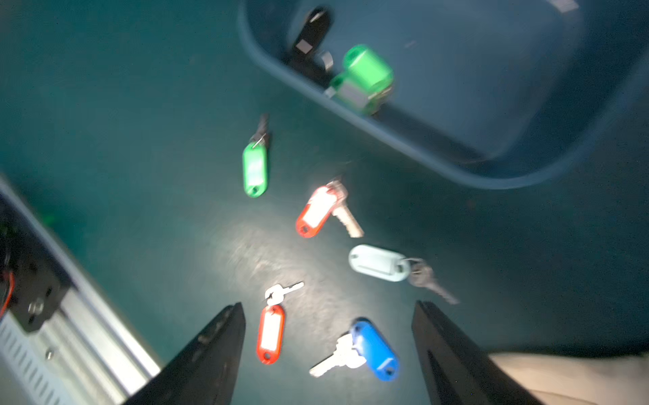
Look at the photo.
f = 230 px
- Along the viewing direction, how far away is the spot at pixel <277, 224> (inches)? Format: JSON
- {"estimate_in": 8.7}
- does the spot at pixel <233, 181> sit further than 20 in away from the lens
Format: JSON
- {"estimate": false}
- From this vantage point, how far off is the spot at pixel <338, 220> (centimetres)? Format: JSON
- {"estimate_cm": 21.0}
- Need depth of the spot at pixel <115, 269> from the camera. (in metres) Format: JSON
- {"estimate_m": 0.247}
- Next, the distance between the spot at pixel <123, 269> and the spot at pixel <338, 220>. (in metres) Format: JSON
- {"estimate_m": 0.239}
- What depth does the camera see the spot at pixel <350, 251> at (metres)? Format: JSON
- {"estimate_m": 0.206}
